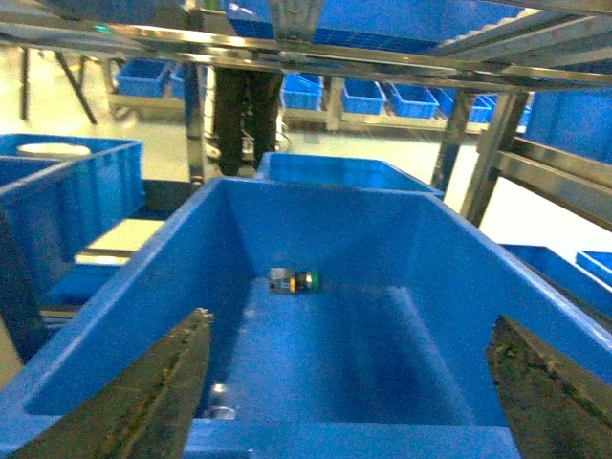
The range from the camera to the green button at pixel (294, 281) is 61.0 cm.
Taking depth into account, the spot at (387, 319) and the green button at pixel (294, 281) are 15.6 cm apart.
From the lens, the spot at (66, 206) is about 60.0 cm away.
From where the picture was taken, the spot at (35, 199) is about 51.9 cm away.
